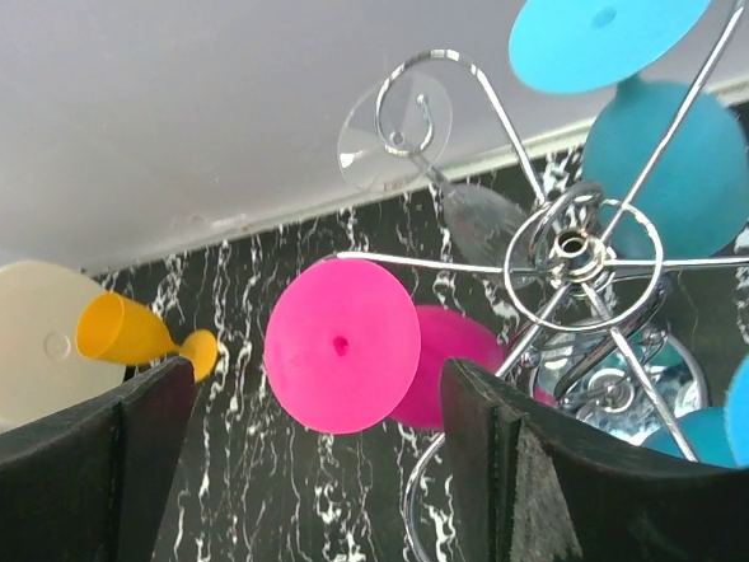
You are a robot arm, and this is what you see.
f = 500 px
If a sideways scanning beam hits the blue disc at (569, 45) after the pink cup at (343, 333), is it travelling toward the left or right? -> Right
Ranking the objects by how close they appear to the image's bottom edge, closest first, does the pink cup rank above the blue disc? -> Yes
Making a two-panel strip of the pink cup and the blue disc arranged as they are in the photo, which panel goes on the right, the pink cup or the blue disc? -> The blue disc
